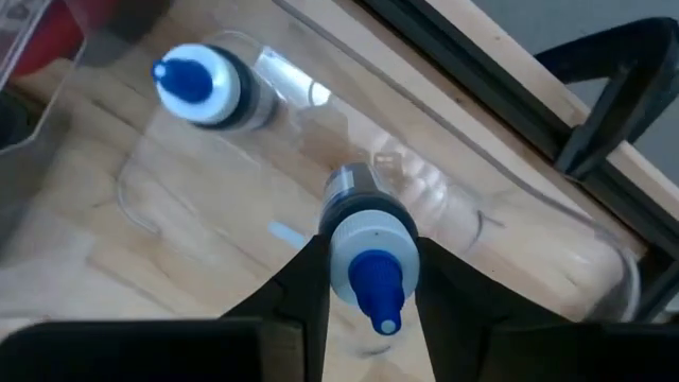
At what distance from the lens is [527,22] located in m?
0.882

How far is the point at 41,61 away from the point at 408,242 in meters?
0.175

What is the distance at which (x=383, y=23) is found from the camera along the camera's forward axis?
217 mm

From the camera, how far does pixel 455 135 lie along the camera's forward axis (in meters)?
0.231

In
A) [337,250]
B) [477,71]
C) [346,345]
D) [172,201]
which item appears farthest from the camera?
[346,345]

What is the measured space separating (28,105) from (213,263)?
0.135 m

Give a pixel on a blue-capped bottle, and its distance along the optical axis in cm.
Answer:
(366, 253), 9.1 cm

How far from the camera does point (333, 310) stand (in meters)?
0.251

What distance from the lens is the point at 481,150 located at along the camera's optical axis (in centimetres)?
23.3

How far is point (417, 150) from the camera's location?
232 mm

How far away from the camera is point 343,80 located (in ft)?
0.728

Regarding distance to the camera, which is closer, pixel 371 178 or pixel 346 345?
pixel 371 178

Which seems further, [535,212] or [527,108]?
[535,212]

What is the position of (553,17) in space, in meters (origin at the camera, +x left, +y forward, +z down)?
(-0.551, 0.883, -0.455)

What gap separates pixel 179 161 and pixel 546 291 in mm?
277

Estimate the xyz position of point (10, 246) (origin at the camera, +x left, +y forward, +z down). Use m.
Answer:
(0.226, 0.234, 0.037)

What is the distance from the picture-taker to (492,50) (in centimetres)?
22.0

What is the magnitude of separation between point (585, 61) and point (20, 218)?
39.9cm
